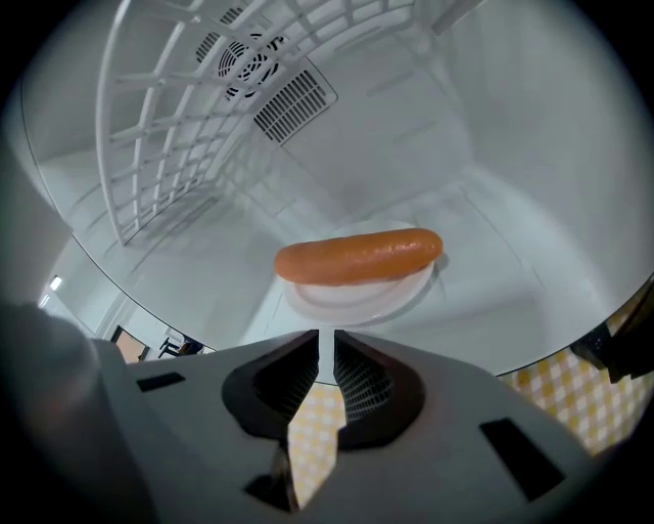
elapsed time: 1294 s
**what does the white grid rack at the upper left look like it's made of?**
It looks like white plastic or coated wire.

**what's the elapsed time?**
The elapsed time is 1294 s.

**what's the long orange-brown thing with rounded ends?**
It looks like a sausage, possibly a toy one.

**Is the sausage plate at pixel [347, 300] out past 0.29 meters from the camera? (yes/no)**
No.

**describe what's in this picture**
A gripper with dark fingertips points into a white compartment with a grid rack and vents, where a sausage sits on a small pale plate, with yellow checkered cloth visible outside.

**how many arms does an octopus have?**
eight arms

